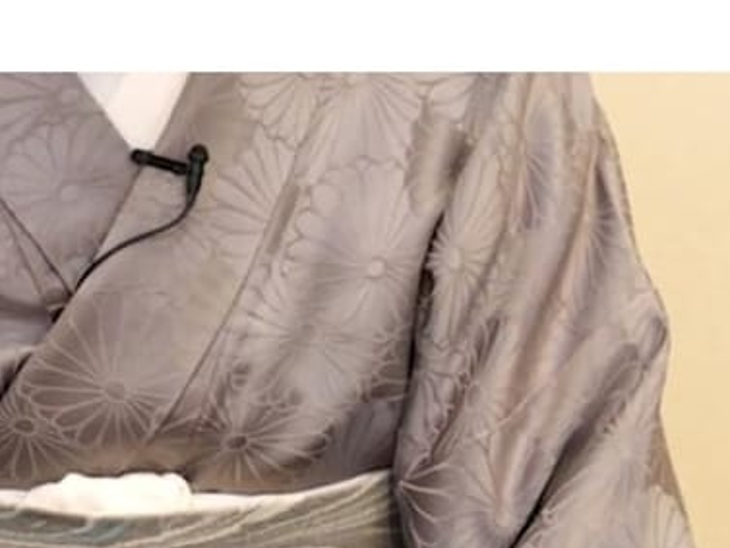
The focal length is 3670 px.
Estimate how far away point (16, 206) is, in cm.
178.5
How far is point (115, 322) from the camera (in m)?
1.777
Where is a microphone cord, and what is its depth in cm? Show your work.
Location: (186, 204)
Opposite edges: (74, 291), (202, 146)
Size in pixels = √((202 − 74)² + (291 − 146)²) = 193 px
Actual size ≈ 9.4 cm
Depth = focal length × actual size ÷ size in pixels = 3670 × 9.4 ÷ 193 = 178.7 cm
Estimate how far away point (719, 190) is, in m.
2.406
